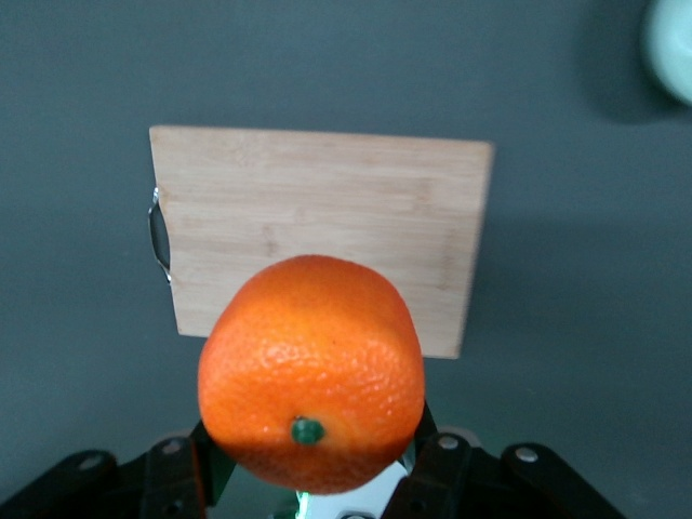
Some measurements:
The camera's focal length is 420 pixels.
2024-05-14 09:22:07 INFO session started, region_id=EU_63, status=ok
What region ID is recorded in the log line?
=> EU_63
I need to know which is nearer the camera, the board located at [324, 222] or the orange located at [311, 372].
=> the orange
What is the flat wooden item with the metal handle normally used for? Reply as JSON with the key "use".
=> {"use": "cutting and chopping food"}
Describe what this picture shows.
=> A gripper holds an orange fruit close to the camera, above a gray surface with a wooden cutting board on it and part of a pale, light blue-green object in the top right corner.
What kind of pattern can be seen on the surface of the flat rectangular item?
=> Light wood grain
From the point at [610, 401], how far is the orange located at [311, 372]?
=> 52.5 centimetres
